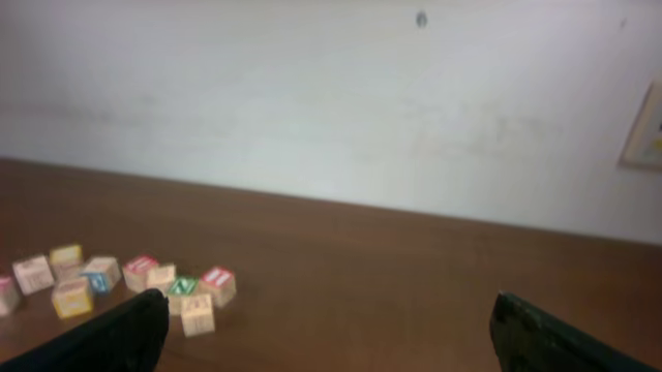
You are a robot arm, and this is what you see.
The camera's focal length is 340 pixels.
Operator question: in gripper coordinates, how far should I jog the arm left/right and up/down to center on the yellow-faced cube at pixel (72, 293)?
Shift 28.7 cm to the left and 19.5 cm down.
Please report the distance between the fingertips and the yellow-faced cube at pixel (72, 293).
Estimated at 40.8 cm.
